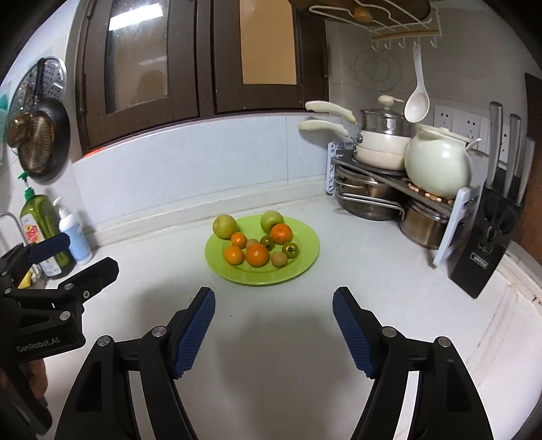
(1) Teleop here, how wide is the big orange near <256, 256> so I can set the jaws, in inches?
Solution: Around 1.6 in
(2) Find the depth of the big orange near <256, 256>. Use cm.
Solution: Around 35.6 cm
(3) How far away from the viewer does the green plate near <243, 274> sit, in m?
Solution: Around 0.344 m
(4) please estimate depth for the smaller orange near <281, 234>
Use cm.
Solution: Around 40.5 cm
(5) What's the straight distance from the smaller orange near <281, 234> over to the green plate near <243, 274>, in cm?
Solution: Around 11.1 cm
